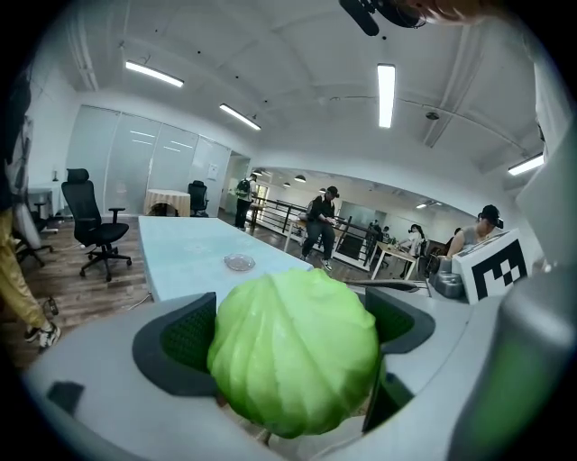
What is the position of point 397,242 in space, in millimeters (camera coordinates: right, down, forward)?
(2343, 300, 2518)

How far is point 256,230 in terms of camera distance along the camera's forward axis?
401.8 centimetres

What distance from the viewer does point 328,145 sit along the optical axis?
328.7cm

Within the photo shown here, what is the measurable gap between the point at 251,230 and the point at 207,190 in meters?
1.783

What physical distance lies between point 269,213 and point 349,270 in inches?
133.85

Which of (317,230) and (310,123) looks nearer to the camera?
(317,230)

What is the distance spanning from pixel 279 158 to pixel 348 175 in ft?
7.409

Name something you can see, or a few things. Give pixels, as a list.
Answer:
- cabbage [296,348]

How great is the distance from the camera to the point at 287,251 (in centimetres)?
305.1

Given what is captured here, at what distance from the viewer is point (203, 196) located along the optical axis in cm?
325.5

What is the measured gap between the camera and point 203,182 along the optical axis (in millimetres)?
3263

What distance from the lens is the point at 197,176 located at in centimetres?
318.2

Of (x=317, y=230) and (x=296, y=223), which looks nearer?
(x=317, y=230)

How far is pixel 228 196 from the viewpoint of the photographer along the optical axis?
5.010m

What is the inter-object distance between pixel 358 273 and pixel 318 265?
0.972 m

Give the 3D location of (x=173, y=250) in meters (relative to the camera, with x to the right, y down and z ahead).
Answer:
(-0.591, 0.111, 0.566)

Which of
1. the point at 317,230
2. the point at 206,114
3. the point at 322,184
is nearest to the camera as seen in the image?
the point at 317,230

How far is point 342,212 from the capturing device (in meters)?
4.729
